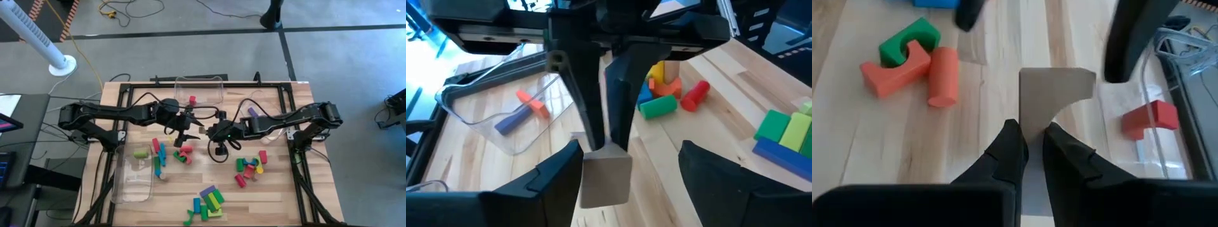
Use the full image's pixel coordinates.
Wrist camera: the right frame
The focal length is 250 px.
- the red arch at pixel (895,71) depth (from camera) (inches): 9.7
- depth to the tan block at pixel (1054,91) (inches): 4.1
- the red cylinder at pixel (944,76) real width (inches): 1.2
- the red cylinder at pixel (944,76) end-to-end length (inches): 2.6
